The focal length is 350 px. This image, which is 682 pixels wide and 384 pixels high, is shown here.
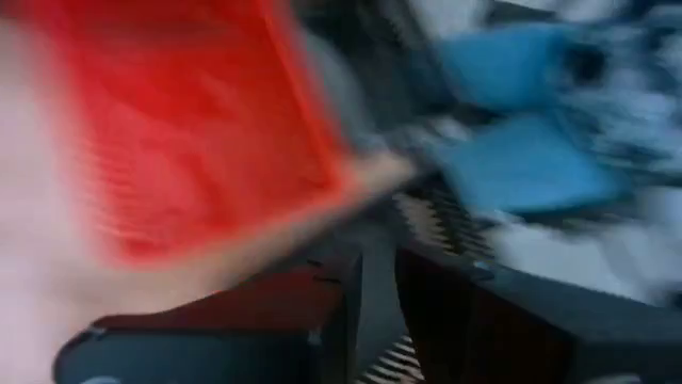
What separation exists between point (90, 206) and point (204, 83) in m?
0.099

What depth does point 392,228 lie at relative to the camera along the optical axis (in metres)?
0.255

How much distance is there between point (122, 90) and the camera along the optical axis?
200 mm

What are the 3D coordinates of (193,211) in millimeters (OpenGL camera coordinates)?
(-87, -9, -199)

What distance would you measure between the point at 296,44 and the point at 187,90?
91 mm

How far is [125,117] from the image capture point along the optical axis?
0.646 ft

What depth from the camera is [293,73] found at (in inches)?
9.95

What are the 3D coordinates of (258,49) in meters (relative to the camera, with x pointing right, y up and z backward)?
(-0.062, 0.106, -0.248)

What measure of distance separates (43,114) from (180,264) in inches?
4.19

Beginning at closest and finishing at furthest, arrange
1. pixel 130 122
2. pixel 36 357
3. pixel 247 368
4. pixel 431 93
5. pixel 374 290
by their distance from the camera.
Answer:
pixel 247 368
pixel 36 357
pixel 130 122
pixel 374 290
pixel 431 93

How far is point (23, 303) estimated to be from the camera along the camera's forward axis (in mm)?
159

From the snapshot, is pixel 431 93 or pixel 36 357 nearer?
pixel 36 357

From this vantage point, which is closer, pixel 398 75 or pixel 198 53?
pixel 198 53

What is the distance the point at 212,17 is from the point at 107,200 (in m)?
0.141

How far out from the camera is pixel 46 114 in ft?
0.595

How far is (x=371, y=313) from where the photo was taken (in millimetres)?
232

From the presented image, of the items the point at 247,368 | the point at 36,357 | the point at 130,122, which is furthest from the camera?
the point at 130,122

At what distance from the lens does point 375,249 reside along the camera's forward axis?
0.245 metres

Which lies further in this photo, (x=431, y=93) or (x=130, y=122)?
(x=431, y=93)

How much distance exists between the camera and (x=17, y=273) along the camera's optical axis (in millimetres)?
160

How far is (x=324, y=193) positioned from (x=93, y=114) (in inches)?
5.62

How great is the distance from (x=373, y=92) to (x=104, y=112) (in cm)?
18.5

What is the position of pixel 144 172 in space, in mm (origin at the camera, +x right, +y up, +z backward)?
(-113, 14, -194)
